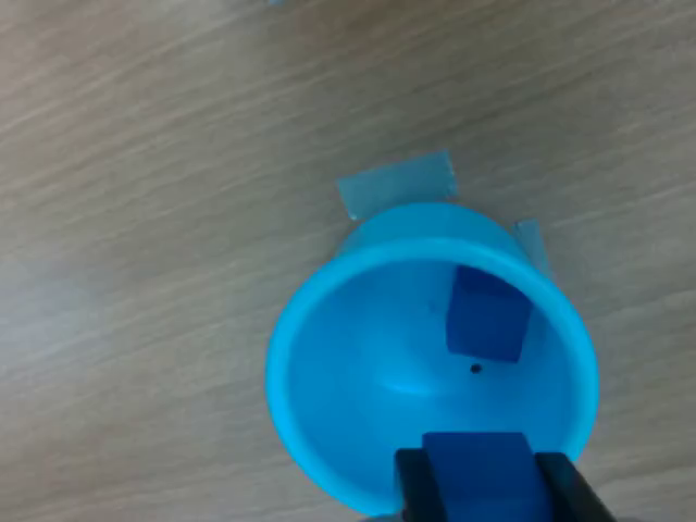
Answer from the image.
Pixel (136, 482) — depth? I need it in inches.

12.7in

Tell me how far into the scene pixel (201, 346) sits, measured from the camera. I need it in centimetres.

29.2cm

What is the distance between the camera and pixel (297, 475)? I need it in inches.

12.2in

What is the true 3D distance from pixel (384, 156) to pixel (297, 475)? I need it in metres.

0.156m

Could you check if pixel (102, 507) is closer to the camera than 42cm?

Yes

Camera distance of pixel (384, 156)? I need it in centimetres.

25.2cm

